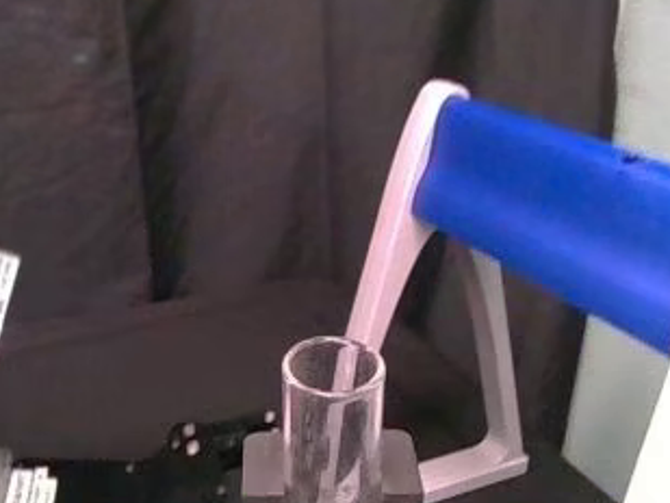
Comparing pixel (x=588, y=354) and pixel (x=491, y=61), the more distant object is pixel (x=588, y=354).
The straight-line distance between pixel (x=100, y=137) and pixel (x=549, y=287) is 489 millimeters.
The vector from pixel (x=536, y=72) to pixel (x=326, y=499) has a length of 803 millimeters.
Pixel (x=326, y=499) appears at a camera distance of 139 millimeters.
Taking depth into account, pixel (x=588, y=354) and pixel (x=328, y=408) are 966 millimeters apart.
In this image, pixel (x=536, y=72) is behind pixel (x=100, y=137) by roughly 122 millimeters.
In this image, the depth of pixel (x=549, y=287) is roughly 402 millimeters.
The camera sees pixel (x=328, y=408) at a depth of 133 millimeters.
